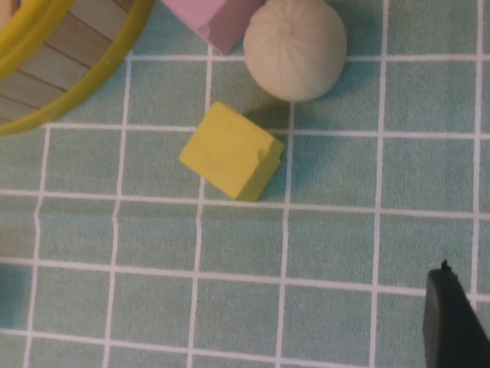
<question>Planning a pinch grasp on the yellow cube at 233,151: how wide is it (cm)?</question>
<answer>4.5 centimeters</answer>
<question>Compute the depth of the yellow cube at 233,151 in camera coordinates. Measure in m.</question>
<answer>0.220 meters</answer>
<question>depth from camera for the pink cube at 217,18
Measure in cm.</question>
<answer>23.1 centimeters</answer>
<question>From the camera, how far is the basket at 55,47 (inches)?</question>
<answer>9.1 inches</answer>
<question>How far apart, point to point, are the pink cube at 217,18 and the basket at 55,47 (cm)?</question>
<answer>8.2 centimeters</answer>
